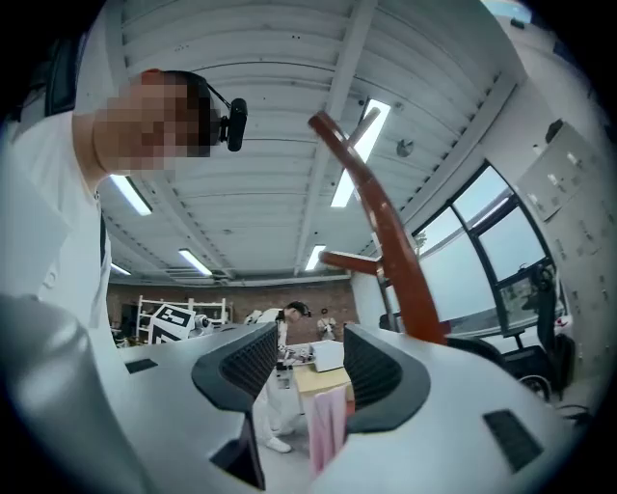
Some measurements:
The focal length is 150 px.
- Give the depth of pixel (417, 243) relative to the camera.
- 274cm.
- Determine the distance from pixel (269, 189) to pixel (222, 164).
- 69cm.
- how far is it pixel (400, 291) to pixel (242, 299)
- 497cm.
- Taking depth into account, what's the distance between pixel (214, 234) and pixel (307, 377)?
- 276cm.
